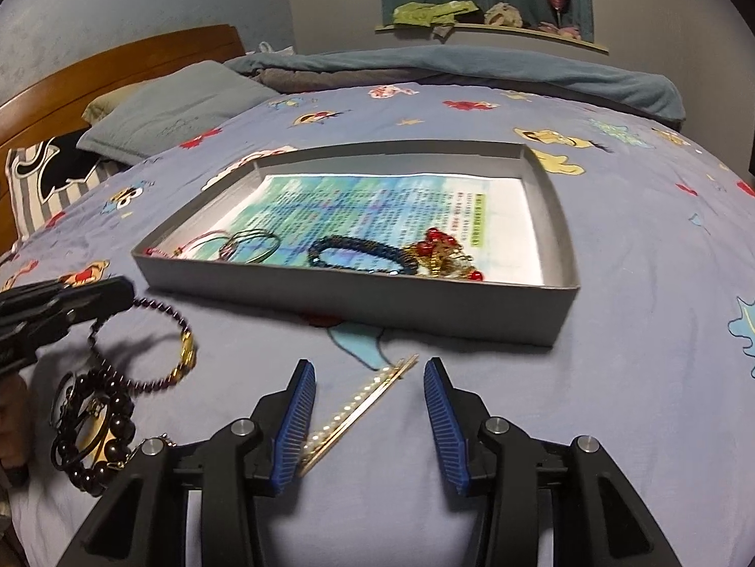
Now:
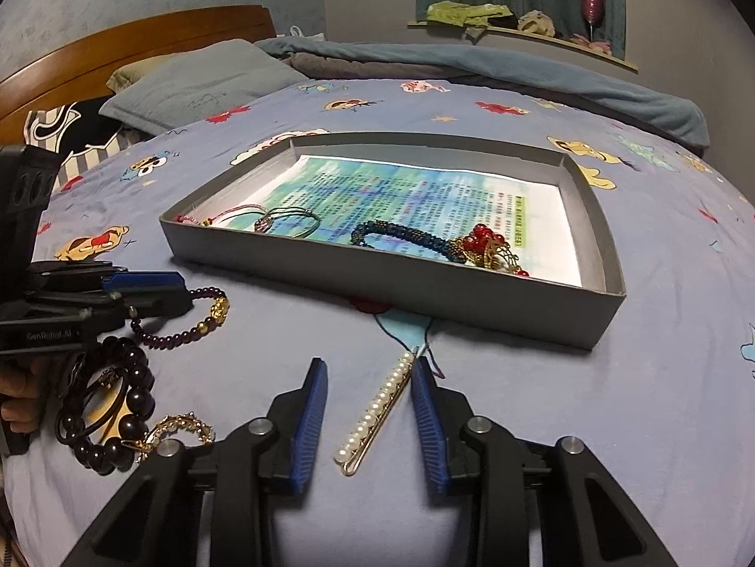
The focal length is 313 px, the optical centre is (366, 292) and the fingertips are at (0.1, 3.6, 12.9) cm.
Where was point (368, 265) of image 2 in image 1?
[320, 283]
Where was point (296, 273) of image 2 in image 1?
[254, 295]
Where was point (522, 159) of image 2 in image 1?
[481, 156]
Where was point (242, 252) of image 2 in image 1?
[206, 279]
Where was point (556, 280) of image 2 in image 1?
[506, 280]
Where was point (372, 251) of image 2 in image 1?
[323, 269]
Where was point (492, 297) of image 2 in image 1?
[441, 303]
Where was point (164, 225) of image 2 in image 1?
[136, 259]
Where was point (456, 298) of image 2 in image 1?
[406, 307]
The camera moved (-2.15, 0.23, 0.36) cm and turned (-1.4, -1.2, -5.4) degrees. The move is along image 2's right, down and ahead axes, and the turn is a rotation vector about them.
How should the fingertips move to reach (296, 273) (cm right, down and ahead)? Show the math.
In image 1: (254, 295)
Lens distortion: too large to triangulate
Depth by eye ≈ 16.5 cm
Right of the camera = (x - centre x) * depth / focal length = (296 - 366) * 16.5 / 313 = -3.7 cm
Down from the camera = (y - centre y) * depth / focal length = (273 - 292) * 16.5 / 313 = -1.0 cm
From the fingertips = (right, down, depth) - fingertips = (-3.7, -1.0, 16.5) - (0.1, 3.6, 12.9) = (-3.8, -4.6, 3.6) cm
Between the fingers? no
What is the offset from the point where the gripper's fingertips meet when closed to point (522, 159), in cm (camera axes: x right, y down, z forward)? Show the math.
In image 1: (481, 156)
Lens distortion: too large to triangulate
Depth by eye ≈ 23.9 cm
Right of the camera ≈ 14.2 cm
Down from the camera ≈ -12.0 cm
From the fingertips = (right, down, depth) - fingertips = (14.2, -12.0, 23.9) - (0.1, 3.6, 12.9) = (14.1, -15.6, 11.0) cm
Between the fingers? no
